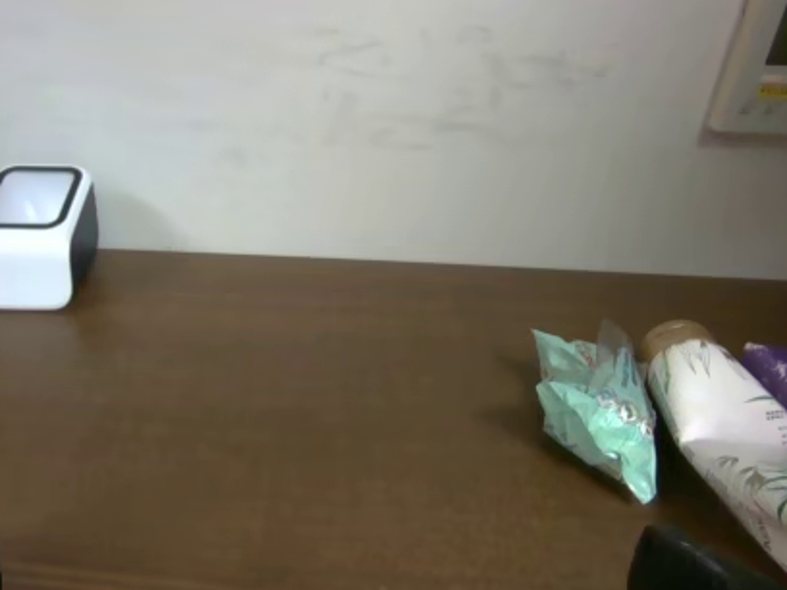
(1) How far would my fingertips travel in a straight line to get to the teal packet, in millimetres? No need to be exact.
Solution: 315 mm
